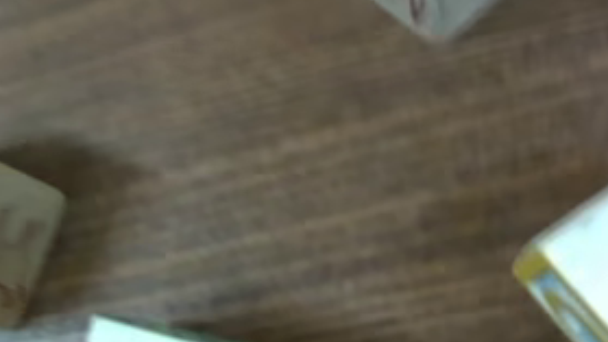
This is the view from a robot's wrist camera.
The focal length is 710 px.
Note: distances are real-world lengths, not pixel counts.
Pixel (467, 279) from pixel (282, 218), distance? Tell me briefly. Close to 3.3 cm.
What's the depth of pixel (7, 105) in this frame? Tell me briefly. Approximately 15.0 cm.
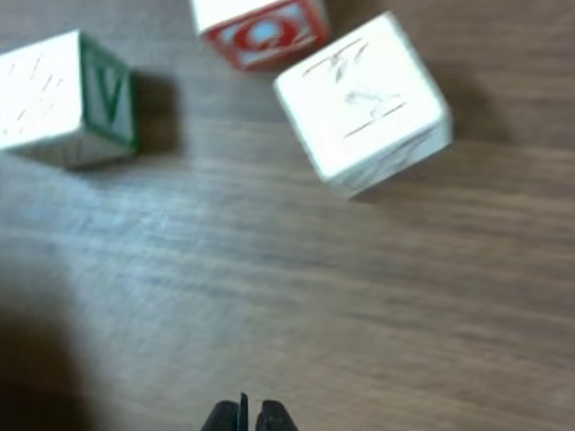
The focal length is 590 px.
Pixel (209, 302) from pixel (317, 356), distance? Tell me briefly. Close to 3.6 cm.
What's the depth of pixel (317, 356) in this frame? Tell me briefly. Approximately 16.2 cm.
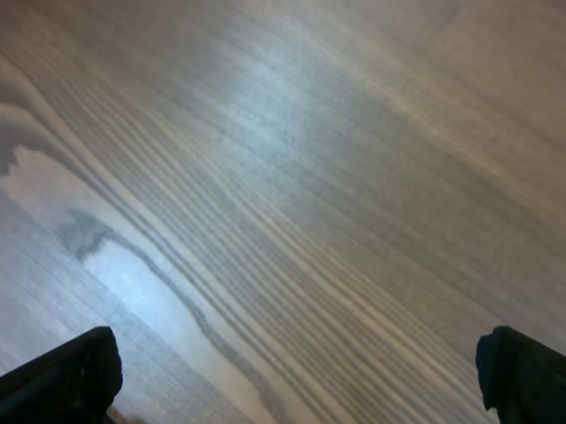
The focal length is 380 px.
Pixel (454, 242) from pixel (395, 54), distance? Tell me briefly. Close to 16.2 cm.
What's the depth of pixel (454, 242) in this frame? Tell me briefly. Approximately 29.2 cm.
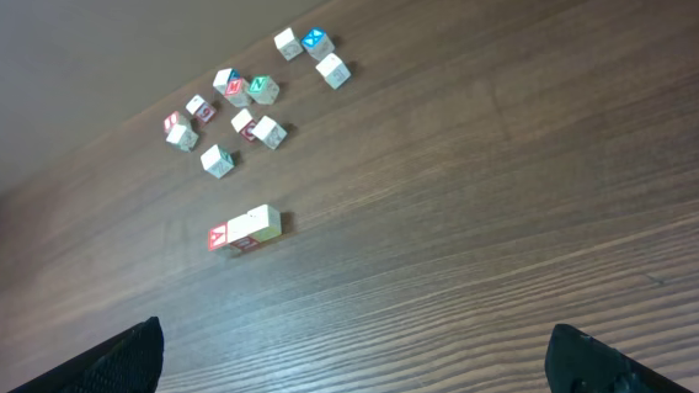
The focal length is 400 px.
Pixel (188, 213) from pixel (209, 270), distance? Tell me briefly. Close to 11.0 cm.
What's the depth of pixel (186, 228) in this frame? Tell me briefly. Approximately 57.0 cm.
